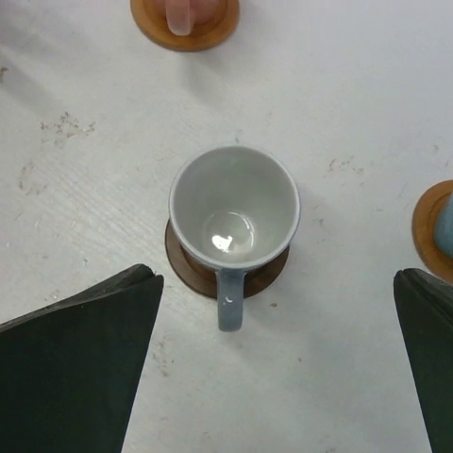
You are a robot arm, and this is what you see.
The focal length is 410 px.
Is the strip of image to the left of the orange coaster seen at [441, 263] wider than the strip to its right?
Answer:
yes
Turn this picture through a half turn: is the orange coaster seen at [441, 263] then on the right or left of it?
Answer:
left
